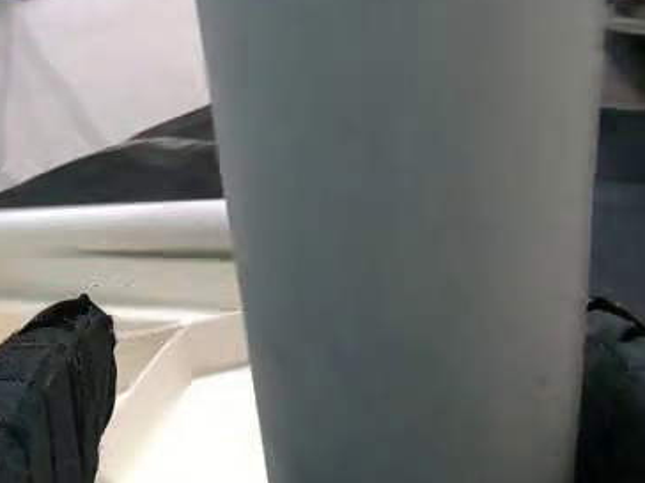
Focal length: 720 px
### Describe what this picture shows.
A smooth grey tube-like object stands upright close to the camera between two dark gripper fingers, with pale objects and dark and light surfaces behind it.

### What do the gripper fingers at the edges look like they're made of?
They look like they're made of black rubber or a similar soft material.

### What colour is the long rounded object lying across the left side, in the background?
Off-white or cream

### How far away does the surface at (x=351, y=462) sit from the point where this was shot?
7.2 centimetres

